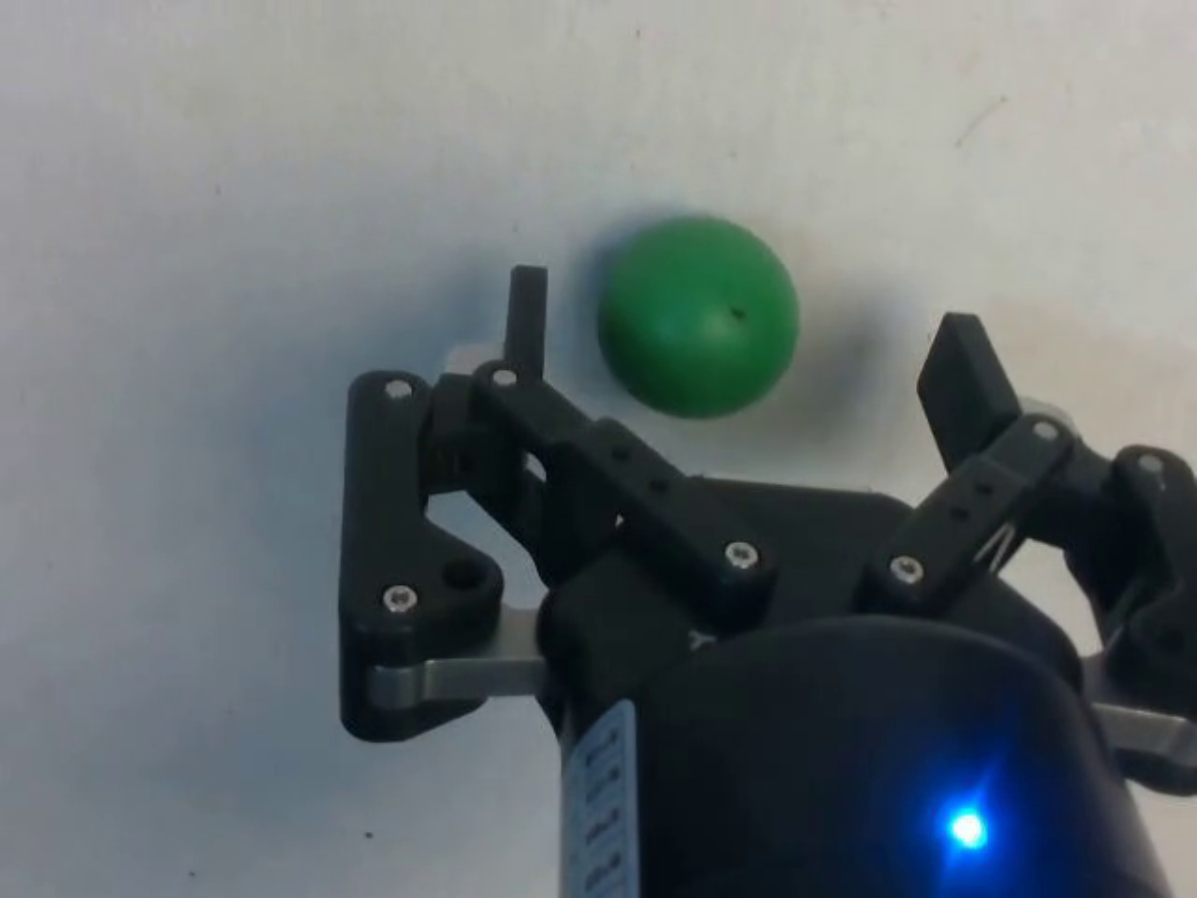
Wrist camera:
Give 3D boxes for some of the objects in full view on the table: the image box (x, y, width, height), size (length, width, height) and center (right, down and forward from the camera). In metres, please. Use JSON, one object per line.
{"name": "green ball", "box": [598, 217, 201, 200], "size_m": [0.040, 0.035, 0.040], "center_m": [0.021, -0.033, 0.245]}

